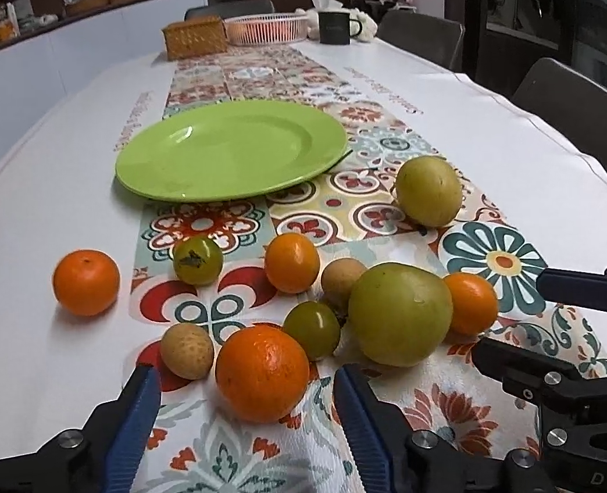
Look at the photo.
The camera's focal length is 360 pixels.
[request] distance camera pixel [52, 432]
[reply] 12.8 centimeters
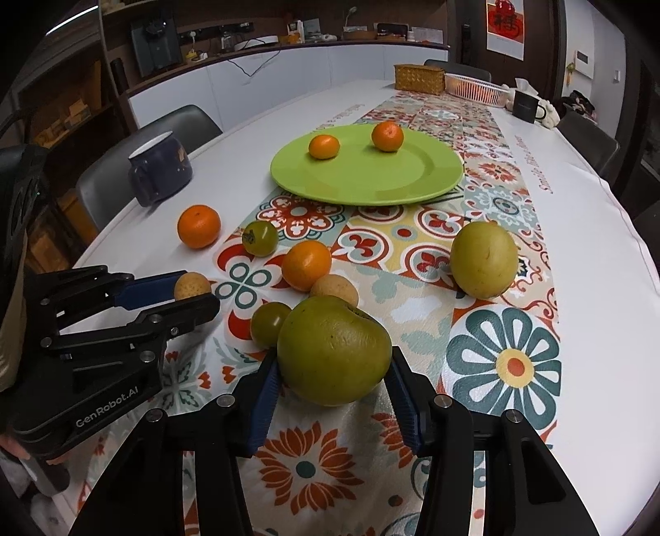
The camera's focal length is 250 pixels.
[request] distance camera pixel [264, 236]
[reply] 18.1 centimeters
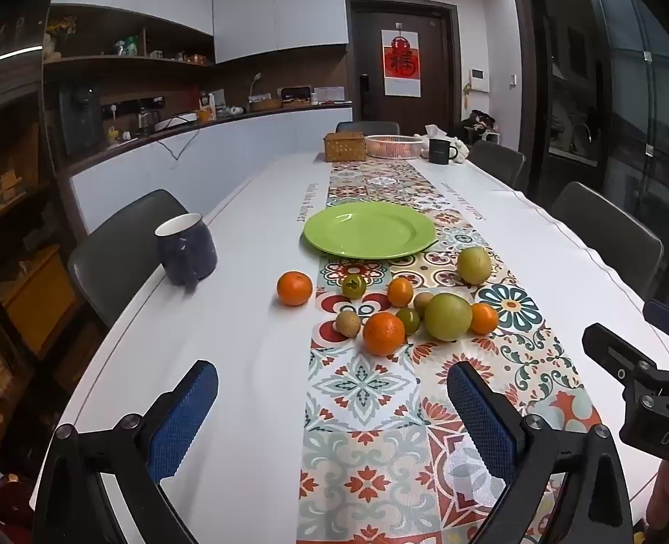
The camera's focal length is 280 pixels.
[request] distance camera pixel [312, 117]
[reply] 183.8 centimeters
